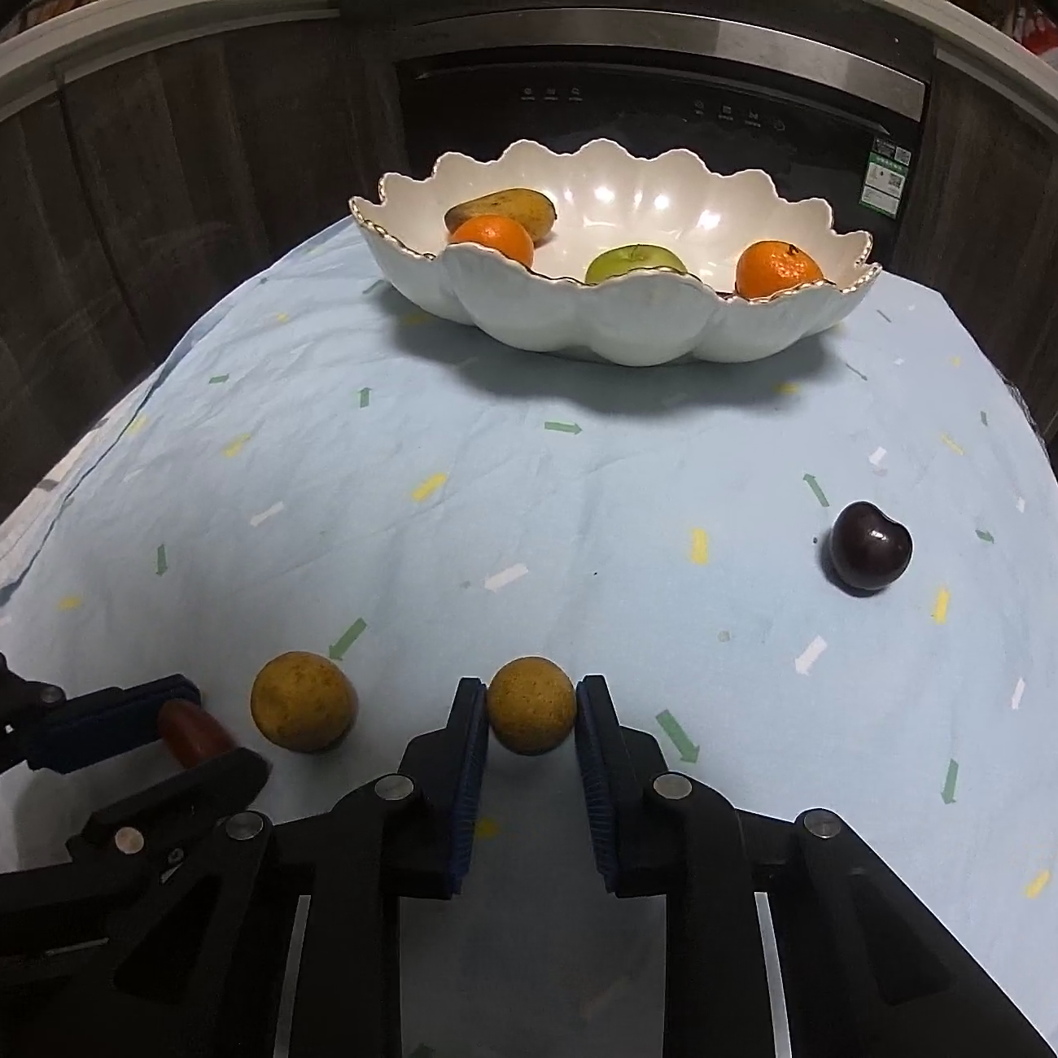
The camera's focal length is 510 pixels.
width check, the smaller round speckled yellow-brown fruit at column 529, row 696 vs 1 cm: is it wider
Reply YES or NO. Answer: YES
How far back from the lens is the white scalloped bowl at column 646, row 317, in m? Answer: 0.151
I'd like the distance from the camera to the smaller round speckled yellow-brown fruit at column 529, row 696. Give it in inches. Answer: 4.4
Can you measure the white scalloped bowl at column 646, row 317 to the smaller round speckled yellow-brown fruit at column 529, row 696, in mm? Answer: 124
